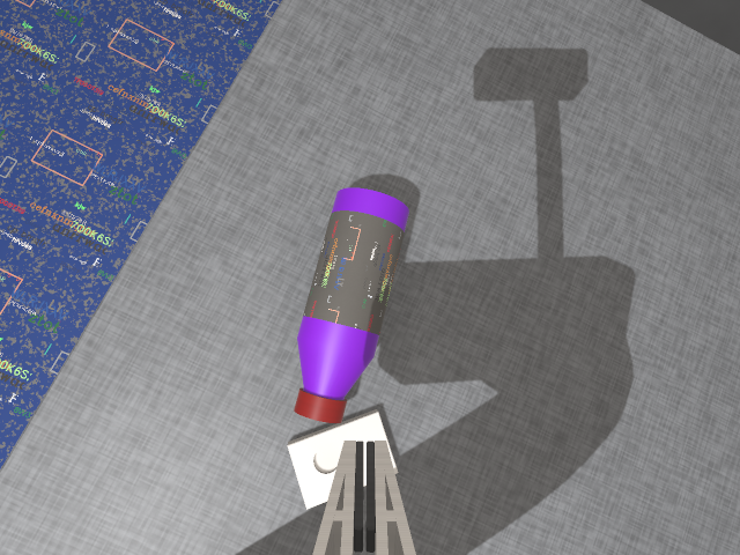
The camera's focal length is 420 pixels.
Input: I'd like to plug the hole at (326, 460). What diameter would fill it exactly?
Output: 1.6 centimetres
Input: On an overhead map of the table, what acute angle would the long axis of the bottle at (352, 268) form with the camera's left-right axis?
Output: 76 degrees
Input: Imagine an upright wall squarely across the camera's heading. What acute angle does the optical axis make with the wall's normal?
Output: 80 degrees
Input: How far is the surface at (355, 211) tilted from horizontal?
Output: 25 degrees
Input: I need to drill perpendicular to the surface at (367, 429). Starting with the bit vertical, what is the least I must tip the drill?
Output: 0 degrees
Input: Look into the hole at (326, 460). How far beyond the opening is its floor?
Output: 0.3 centimetres
